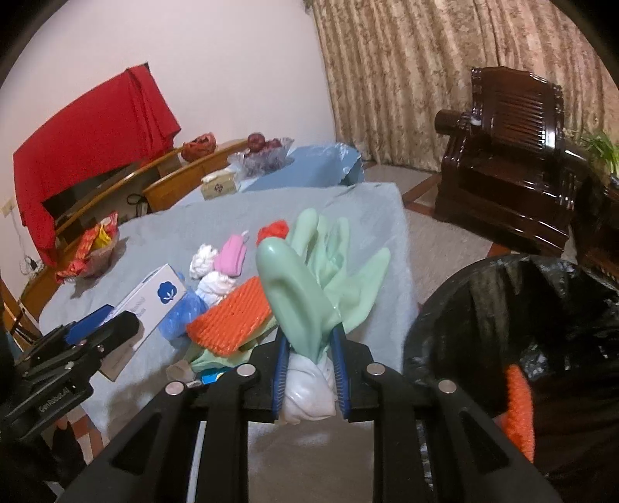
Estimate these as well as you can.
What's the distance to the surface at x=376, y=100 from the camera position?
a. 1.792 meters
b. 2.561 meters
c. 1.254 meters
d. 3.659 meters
a
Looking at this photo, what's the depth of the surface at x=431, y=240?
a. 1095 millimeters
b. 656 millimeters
a
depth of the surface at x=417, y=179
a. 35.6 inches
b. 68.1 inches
b
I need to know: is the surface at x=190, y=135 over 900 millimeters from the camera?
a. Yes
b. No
a
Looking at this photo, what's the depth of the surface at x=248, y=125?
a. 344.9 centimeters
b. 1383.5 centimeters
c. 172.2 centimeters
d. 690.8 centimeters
c
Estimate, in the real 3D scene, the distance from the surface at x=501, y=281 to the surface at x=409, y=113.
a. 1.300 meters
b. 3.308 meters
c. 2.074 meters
c
